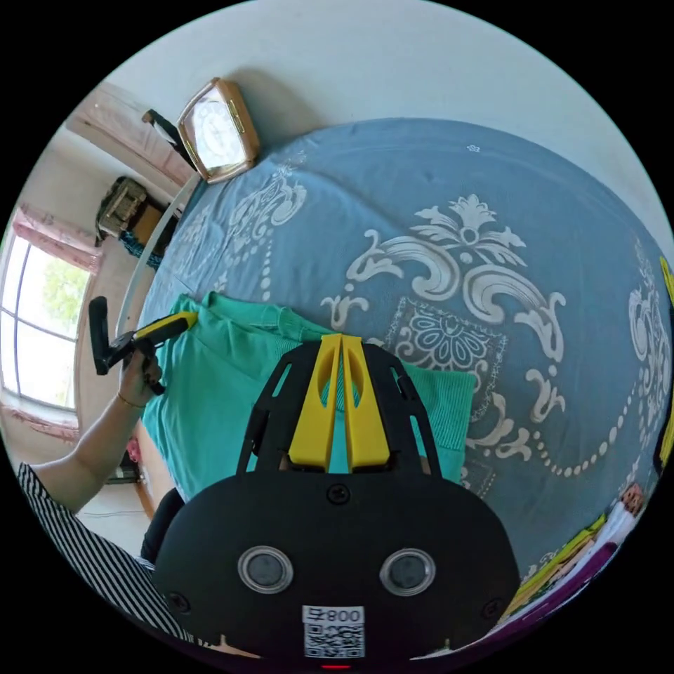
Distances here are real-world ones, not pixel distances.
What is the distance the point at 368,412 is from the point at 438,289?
0.162 meters

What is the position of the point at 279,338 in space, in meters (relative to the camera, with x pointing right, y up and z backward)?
(-0.070, 0.004, -0.224)

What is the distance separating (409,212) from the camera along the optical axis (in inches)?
8.19

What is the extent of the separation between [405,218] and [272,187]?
13.43 inches

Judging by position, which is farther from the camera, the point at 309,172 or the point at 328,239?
the point at 309,172

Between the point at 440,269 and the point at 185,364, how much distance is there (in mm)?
428

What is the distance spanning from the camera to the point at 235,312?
0.288m

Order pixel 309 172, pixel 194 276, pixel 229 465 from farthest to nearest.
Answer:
pixel 194 276
pixel 309 172
pixel 229 465

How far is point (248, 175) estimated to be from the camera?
43.5cm

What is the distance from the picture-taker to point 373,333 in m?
0.201

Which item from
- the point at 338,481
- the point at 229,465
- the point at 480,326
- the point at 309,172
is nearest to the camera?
the point at 338,481

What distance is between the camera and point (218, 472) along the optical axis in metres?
0.216

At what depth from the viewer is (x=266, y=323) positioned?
0.249 metres

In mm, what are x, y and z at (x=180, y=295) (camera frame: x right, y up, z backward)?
(-374, 107, -368)

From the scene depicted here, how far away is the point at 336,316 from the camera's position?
0.221 meters

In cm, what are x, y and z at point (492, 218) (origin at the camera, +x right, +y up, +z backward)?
(18.4, 14.7, -16.4)

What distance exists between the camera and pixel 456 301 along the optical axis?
0.172 m

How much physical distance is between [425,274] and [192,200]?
98.7 cm

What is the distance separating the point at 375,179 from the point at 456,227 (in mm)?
153

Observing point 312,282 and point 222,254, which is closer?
point 312,282

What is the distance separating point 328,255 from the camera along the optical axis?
0.800ft

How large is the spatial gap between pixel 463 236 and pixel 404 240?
0.069 metres

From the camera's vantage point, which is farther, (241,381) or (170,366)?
(170,366)
